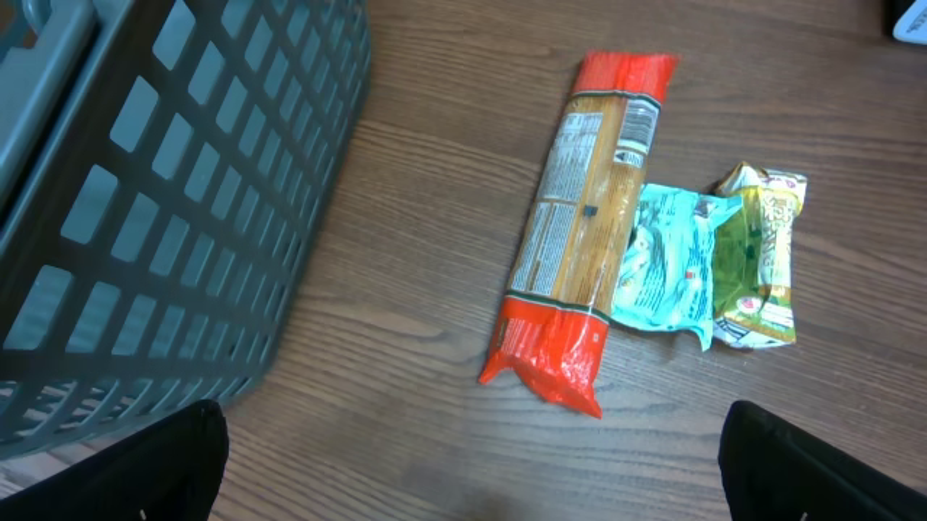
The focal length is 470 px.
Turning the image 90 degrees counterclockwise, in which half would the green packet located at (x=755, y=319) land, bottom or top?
top

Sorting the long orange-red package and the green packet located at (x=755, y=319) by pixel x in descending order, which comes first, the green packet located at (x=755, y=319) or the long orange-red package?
the green packet

